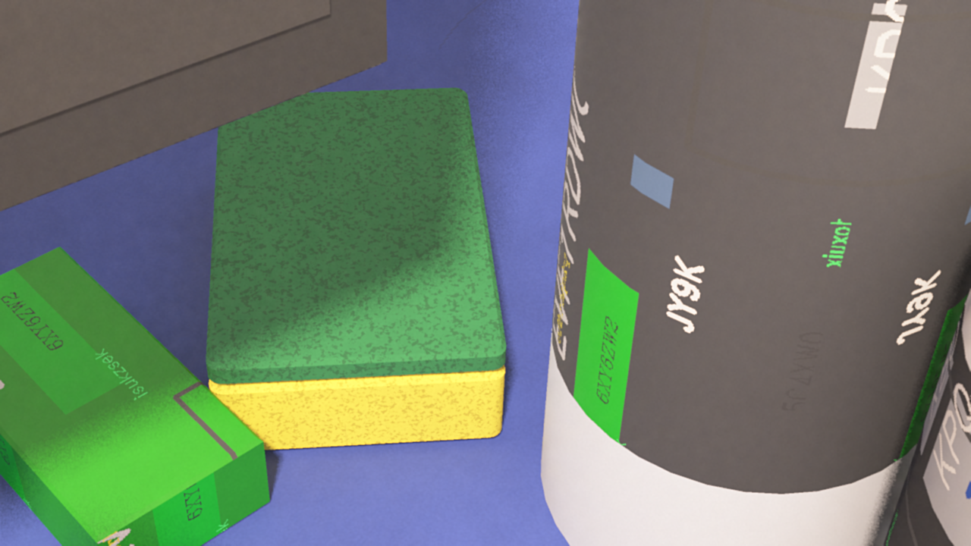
Question: How far back from the lens is pixel (354, 196)?
A: 341 mm
B: 510 mm
C: 762 mm
D: 228 mm
Answer: A

Question: Which object has the greater depth, the sponge seen at (355, 272) or pixel (664, 524)?
A: the sponge seen at (355, 272)
B: pixel (664, 524)
Answer: A

Question: I want to know how far pixel (961, 104) is from the camera.
A: 113 mm
B: 392 mm
C: 61 mm
D: 211 mm
Answer: D

Question: Where along the depth axis is pixel (573, 29), counting from the camera?
A: 45 mm
B: 445 mm
C: 208 mm
D: 97 mm
Answer: B

